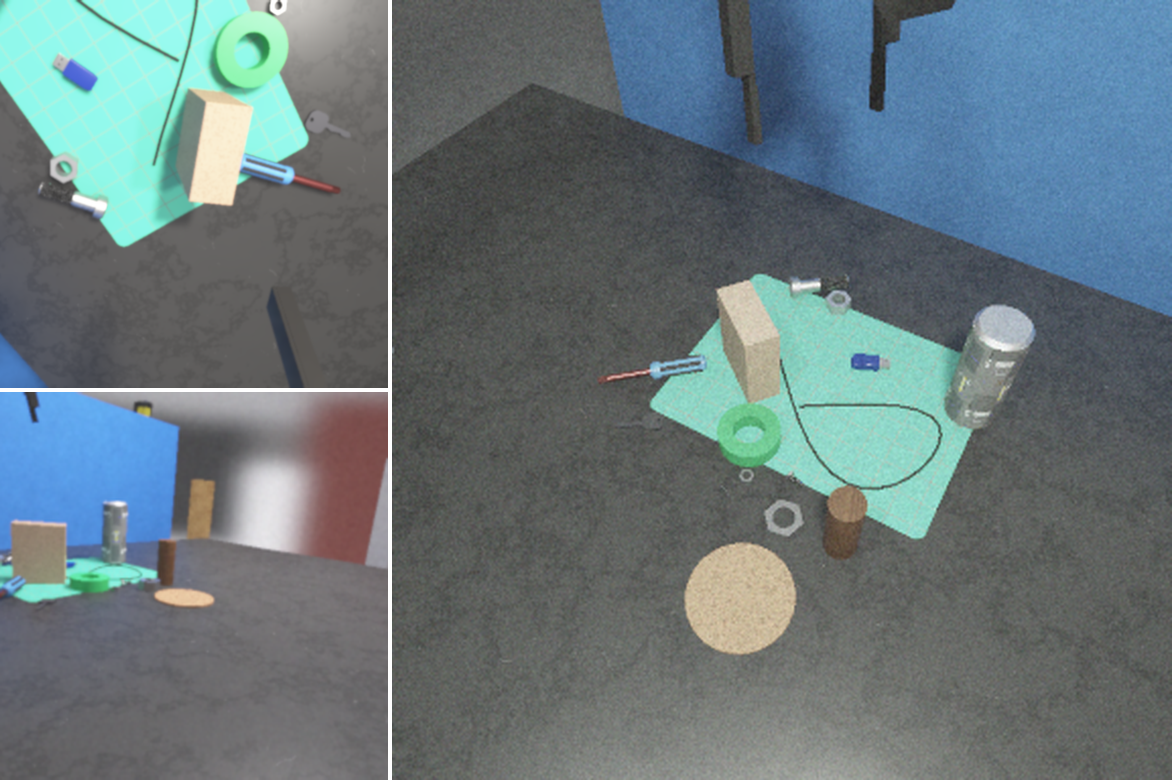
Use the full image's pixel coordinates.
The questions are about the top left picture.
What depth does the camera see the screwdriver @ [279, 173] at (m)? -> 0.411 m.
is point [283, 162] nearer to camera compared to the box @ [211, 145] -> no
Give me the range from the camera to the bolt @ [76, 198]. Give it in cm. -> About 38.6 cm from the camera.
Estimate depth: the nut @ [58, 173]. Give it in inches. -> Close to 15.1 in.
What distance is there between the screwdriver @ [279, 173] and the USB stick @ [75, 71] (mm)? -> Around 220 mm.
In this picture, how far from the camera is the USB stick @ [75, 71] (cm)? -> Maybe 35.2 cm.
